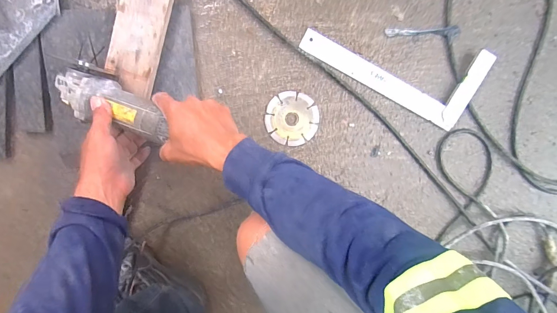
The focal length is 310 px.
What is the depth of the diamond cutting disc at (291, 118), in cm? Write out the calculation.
Opposite edges: (291, 90), (291, 146)
Physical span ≈ 11.2 cm
Span in the image = 146 - 90 = 56 px
Distance = focal length · physical span / span in the image = 310 · 11.2 / 56 = 62.0 cm
